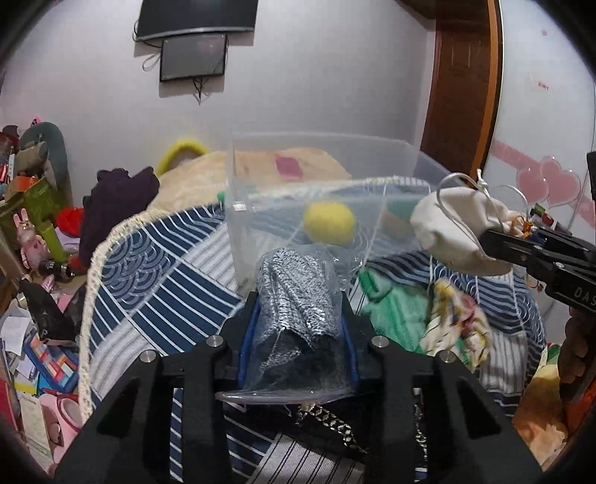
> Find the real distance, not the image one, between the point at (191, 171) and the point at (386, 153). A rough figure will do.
The distance is about 572 mm.
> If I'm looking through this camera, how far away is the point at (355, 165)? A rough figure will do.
Somewhere near 306 mm.
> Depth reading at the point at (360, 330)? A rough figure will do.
Around 83 mm.
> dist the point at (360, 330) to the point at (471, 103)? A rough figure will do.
approx 2231 mm
